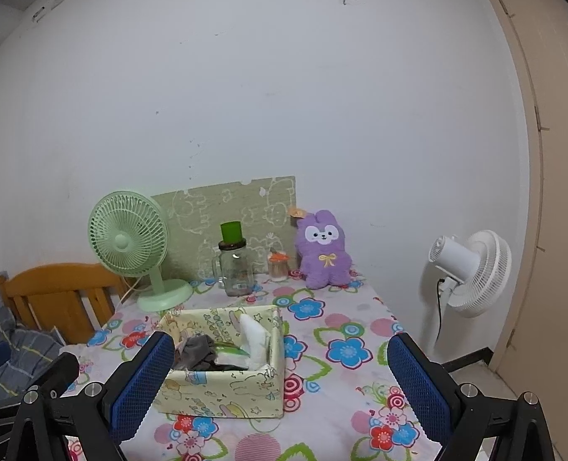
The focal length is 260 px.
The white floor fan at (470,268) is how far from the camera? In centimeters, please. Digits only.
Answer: 61.6
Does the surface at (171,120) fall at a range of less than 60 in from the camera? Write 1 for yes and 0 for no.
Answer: 1
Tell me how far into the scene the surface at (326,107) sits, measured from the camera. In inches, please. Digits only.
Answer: 27.1
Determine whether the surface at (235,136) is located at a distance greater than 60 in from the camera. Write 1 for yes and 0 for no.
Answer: 0
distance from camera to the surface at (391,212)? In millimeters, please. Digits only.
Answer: 772
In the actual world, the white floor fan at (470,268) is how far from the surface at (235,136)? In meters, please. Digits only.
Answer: 0.789
